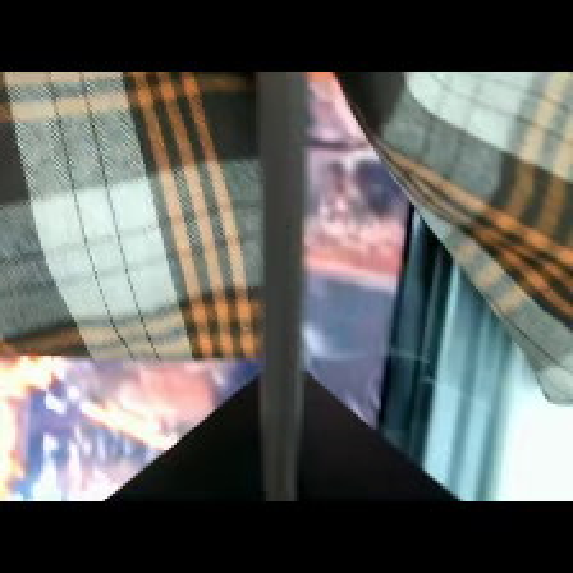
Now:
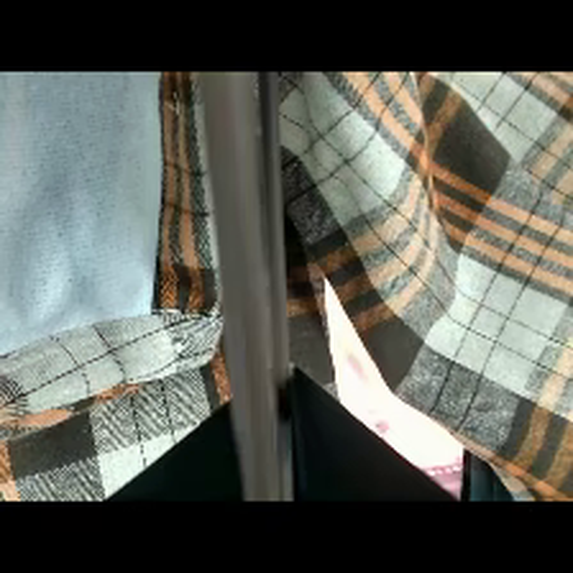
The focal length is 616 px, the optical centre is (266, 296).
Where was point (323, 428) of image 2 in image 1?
on the gripper
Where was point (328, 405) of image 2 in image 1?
on the gripper
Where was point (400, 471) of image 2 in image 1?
on the gripper
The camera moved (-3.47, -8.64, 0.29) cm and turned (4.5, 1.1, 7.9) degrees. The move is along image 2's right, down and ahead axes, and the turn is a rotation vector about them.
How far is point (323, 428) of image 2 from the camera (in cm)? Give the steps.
Match in image 1: it moves with the camera, so can't triangulate
Estimated depth ≈ 13.1 cm
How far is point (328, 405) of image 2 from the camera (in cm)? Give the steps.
Match in image 1: it moves with the camera, so can't triangulate
Estimated depth ≈ 14.1 cm
